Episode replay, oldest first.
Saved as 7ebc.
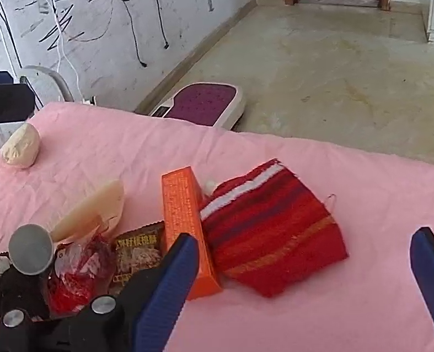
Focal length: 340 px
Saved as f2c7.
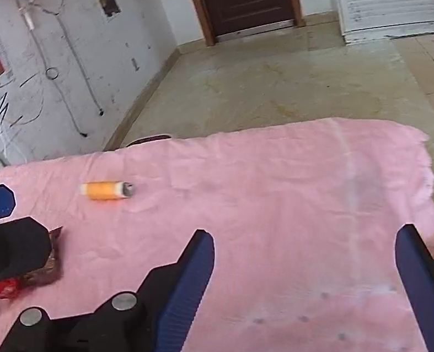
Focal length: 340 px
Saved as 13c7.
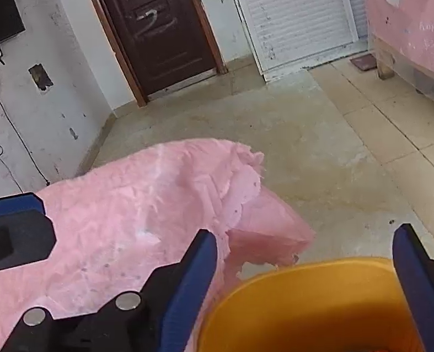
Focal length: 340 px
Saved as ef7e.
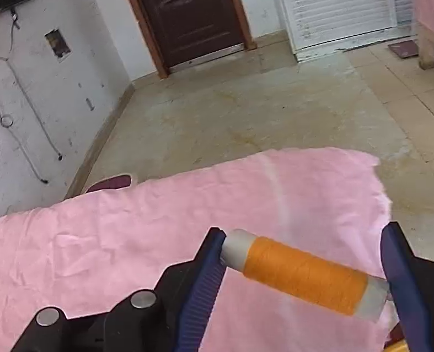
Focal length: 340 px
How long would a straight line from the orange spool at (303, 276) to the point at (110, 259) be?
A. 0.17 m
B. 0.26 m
A.
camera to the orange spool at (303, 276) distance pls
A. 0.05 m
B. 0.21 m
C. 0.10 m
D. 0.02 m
C.
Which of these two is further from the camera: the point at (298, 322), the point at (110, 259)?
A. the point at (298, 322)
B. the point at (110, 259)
B.
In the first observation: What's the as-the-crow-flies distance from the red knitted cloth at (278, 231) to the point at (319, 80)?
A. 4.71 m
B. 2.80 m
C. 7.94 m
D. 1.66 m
D.
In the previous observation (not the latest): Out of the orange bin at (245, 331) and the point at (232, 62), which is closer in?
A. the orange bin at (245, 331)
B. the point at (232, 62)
A.
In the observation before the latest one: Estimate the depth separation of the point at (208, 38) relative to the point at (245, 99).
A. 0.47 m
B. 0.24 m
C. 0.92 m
A.
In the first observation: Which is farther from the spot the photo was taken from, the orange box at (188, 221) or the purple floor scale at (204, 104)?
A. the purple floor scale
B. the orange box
A.
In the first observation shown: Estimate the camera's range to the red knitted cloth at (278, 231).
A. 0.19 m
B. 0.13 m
A.
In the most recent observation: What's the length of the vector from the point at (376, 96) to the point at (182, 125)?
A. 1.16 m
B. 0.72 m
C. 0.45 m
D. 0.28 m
A.
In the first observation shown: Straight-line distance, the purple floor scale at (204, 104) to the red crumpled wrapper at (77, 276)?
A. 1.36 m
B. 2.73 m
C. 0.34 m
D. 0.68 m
A.
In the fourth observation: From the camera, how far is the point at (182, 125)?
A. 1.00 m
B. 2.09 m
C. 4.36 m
B.
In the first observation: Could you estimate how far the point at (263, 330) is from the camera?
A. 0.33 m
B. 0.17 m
B.
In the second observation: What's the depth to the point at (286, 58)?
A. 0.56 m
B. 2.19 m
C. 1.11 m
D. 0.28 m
B.
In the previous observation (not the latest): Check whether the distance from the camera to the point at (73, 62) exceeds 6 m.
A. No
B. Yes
A.
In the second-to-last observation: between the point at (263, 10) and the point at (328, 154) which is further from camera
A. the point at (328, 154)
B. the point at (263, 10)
B.
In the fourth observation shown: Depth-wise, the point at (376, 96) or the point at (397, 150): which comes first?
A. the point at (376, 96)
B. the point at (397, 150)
B.
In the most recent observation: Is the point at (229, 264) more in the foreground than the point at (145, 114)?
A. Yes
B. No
A.
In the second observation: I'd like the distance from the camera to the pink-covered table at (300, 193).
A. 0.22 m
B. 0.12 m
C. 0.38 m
A.
